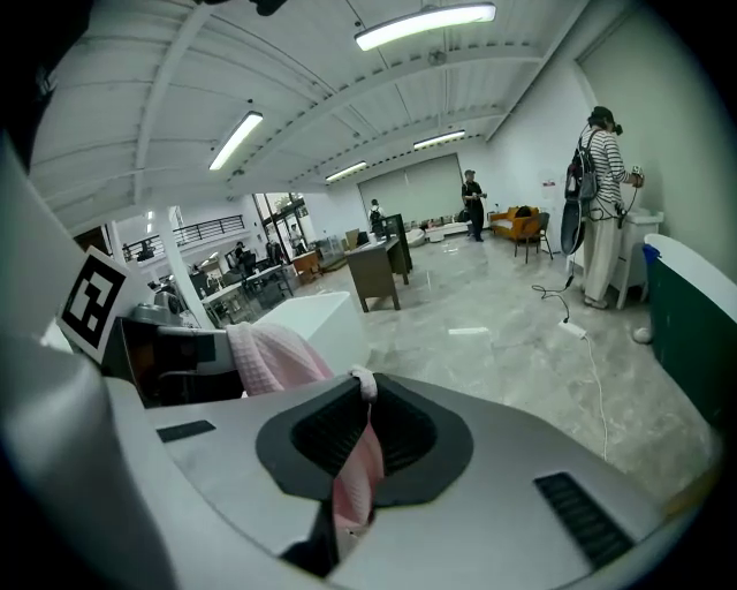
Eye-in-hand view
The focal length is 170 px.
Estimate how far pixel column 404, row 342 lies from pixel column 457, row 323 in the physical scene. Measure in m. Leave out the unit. 0.50
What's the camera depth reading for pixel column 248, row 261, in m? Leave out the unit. 4.36
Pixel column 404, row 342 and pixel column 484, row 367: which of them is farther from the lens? pixel column 404, row 342
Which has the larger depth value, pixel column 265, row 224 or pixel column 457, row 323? pixel column 265, row 224
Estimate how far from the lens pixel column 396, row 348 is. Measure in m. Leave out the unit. 1.39
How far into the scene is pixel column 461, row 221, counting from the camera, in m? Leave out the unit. 4.67
